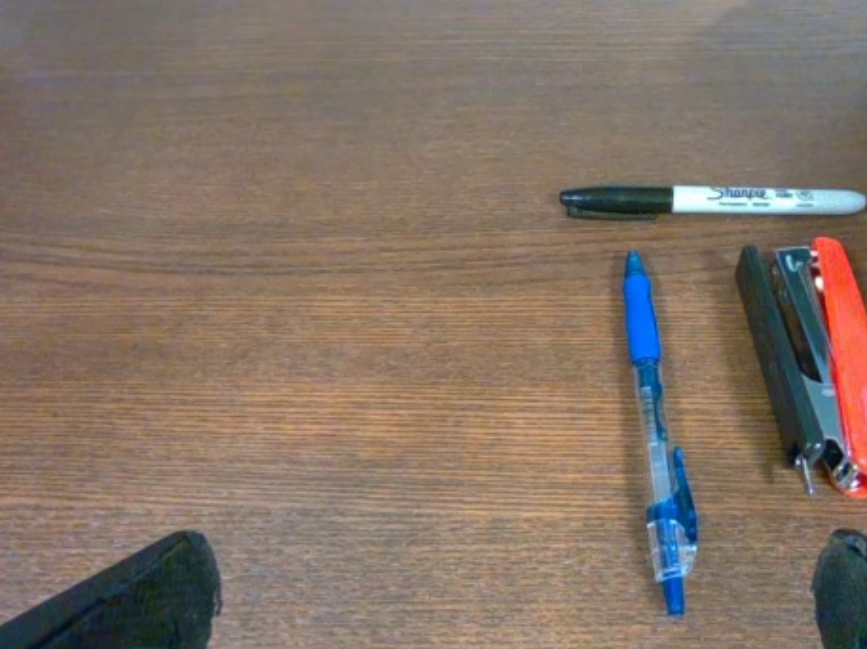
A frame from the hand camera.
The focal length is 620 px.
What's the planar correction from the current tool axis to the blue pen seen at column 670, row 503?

right by 4.9 centimetres, down by 6.3 centimetres

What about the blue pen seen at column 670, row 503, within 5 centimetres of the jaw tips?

no

